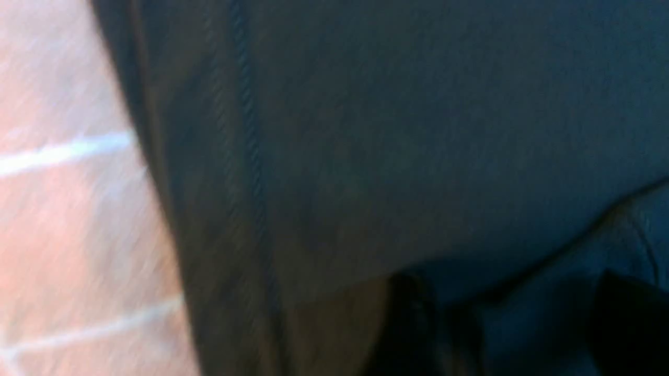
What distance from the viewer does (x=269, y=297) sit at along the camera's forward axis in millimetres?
114

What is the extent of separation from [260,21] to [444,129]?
5.0cm

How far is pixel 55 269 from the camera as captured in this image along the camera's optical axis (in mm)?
113

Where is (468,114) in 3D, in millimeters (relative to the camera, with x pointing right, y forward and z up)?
(32, 114, 19)

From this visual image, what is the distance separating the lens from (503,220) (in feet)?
0.38

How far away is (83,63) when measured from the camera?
106 millimetres

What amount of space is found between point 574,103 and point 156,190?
0.339ft

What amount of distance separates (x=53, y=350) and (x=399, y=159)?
0.10 m

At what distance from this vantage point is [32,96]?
0.347 feet

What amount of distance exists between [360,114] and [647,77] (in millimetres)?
73

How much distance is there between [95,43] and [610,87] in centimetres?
12.2

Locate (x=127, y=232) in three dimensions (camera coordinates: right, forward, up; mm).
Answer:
(-50, 114, -9)

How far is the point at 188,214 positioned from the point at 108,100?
0.103 feet

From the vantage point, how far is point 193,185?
11.3 centimetres

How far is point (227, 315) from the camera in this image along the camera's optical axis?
0.12 metres

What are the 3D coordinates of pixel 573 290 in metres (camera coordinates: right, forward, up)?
(0.058, 0.115, -0.024)

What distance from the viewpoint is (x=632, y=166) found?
11.8 cm

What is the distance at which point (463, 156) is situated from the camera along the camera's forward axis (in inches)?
4.48
